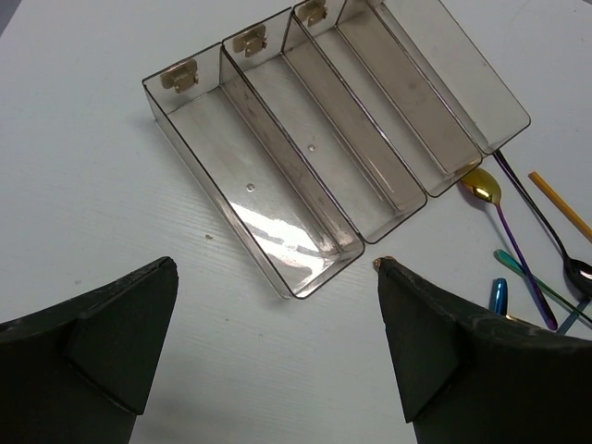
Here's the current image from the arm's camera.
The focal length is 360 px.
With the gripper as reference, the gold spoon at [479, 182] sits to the right.
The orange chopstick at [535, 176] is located 422 mm from the end effector's fingertips.
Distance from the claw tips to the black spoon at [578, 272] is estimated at 429 mm.
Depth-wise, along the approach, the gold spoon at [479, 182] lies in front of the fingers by 214 mm.
